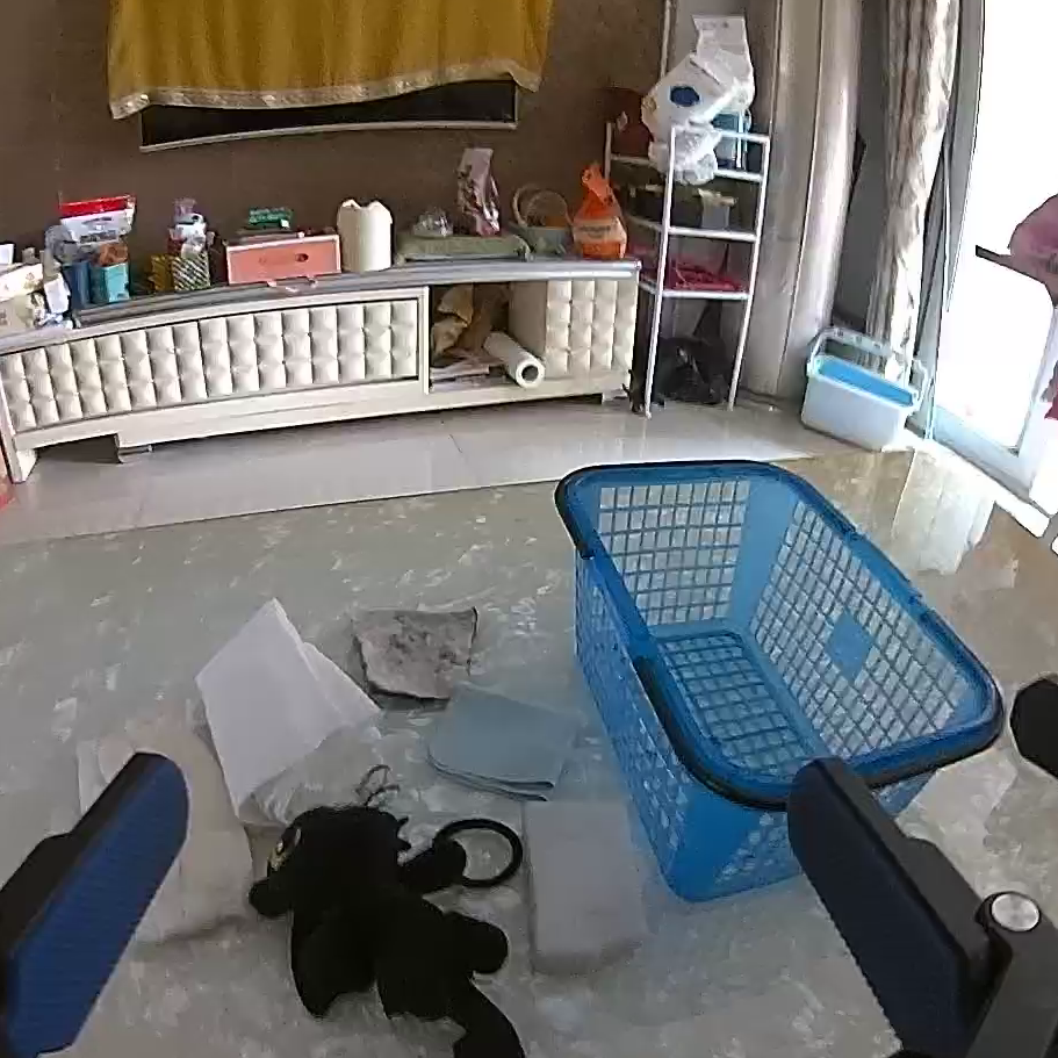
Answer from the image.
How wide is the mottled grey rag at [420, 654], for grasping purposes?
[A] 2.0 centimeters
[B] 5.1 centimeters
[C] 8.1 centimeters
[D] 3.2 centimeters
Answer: [C]
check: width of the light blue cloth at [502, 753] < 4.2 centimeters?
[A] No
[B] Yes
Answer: [A]
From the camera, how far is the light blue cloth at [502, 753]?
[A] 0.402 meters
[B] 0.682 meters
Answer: [A]
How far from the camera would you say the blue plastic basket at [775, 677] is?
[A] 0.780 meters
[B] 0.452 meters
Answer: [B]
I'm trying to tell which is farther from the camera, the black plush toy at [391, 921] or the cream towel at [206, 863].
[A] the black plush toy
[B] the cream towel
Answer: [B]
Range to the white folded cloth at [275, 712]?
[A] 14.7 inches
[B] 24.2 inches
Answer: [A]
